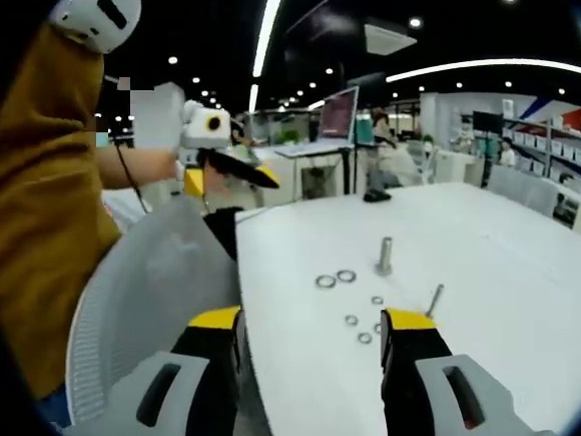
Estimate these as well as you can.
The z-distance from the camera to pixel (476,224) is 20.0 in.
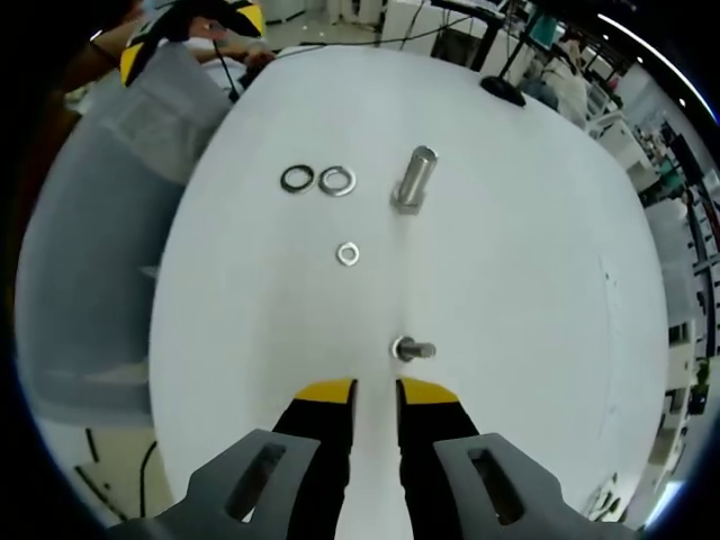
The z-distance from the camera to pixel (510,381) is 7.0 in.
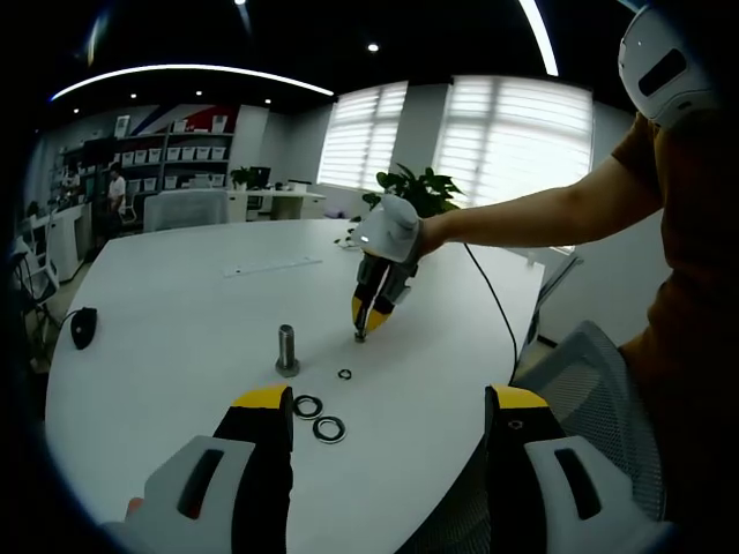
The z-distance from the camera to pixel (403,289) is 13.2 in.
